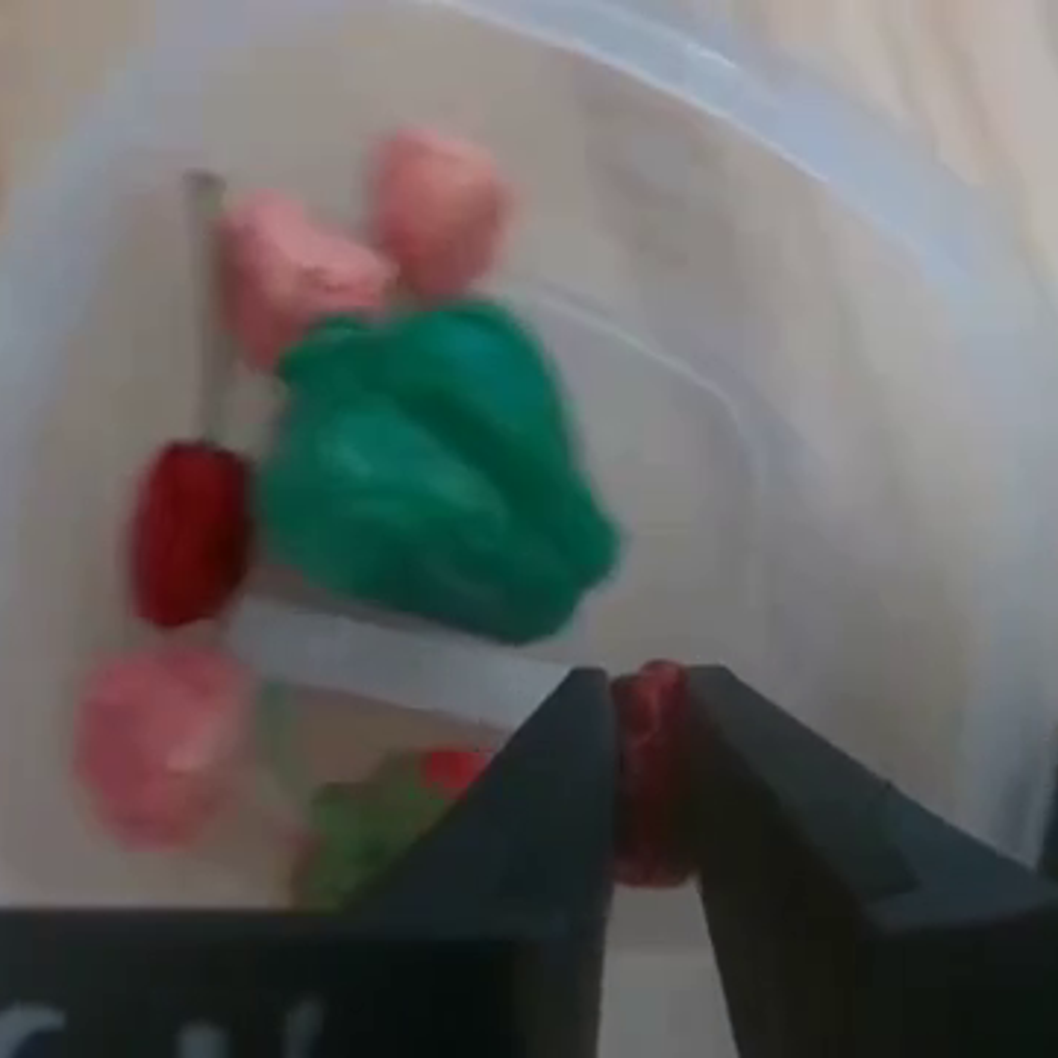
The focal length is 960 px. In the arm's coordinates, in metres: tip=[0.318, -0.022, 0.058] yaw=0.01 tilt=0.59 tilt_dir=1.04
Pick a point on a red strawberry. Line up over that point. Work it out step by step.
Red strawberry: pixel (192, 530)
Spot straight below the gripper: (495, 687)
Error right in the image ≈ -0.054 m
Error up in the image ≈ 0.024 m
Image right, in the arm's axes = (cos(yaw), sin(yaw)) = (cos(0.01), sin(0.01)) = (1.000, 0.010)
Image up, in the arm's axes = (-sin(yaw), cos(yaw)) = (-0.010, 1.000)
Move = error right * image right + error up * image up = -0.054 * (1.000, 0.010) + 0.024 * (-0.010, 1.000) = (-0.054, 0.023) m
New position = tip + move = (0.318, -0.022) + (-0.054, 0.023) = (0.264, 0.001) m
Length of the move = sqrt((-0.054)^2 + 0.023^2) = 0.059 m
Lined up before the move (within 0.02 m)? 0.059 >= 0.02, so no
